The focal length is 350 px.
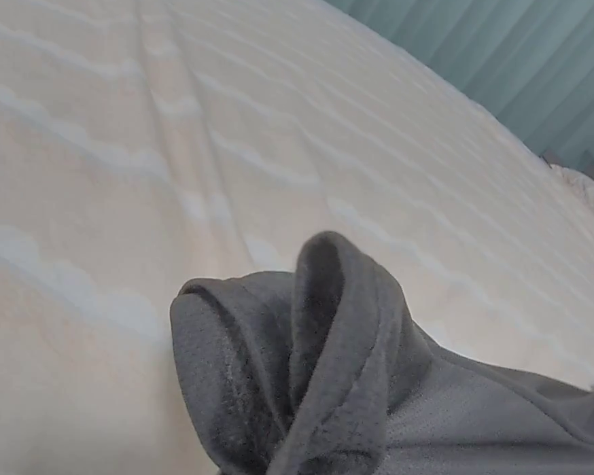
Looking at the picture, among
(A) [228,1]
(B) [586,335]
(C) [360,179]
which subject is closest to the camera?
(C) [360,179]

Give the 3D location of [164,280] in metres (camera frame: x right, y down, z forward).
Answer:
(-0.058, 0.018, 0.147)

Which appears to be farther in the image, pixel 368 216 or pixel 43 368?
pixel 368 216

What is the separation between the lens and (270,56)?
40.8cm

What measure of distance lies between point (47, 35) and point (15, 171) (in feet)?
0.569

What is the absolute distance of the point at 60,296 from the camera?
118 mm

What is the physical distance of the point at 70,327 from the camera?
0.113 metres

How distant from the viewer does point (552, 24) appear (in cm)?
121.1

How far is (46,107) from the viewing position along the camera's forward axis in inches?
7.01

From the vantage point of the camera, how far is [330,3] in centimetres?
135.3

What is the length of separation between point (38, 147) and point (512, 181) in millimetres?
753

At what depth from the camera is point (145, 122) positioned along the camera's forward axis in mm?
208

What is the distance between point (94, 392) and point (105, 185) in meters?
0.104

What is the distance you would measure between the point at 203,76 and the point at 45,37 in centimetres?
13.8

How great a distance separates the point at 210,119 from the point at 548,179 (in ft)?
3.615

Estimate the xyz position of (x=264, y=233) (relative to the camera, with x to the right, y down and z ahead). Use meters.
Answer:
(-0.019, -0.002, 0.199)

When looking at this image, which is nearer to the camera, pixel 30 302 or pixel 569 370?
pixel 30 302

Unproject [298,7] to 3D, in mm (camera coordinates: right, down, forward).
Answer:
(7, -526, 732)

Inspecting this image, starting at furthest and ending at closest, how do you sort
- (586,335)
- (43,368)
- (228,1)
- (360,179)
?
1. (228,1)
2. (586,335)
3. (360,179)
4. (43,368)

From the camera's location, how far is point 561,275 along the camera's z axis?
452mm

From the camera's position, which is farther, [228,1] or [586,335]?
[228,1]

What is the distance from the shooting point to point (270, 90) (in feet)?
1.100

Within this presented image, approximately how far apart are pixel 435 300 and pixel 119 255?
8.12 inches
